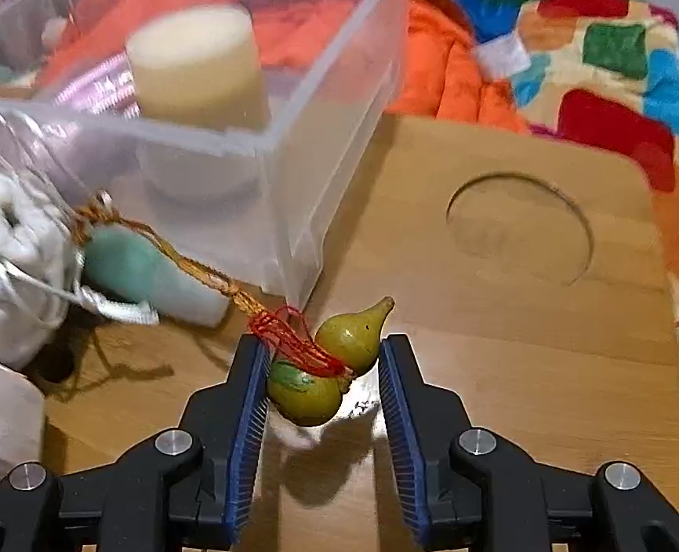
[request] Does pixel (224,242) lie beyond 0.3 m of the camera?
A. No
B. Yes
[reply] A
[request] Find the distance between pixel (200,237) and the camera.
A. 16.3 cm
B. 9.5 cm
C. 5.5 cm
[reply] A
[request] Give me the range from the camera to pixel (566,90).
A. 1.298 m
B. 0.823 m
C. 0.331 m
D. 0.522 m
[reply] D
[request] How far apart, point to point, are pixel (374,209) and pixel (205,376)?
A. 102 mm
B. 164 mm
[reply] A
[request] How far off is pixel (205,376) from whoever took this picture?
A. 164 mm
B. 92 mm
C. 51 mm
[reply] A
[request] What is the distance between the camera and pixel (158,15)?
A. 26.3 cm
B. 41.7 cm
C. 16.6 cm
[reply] A
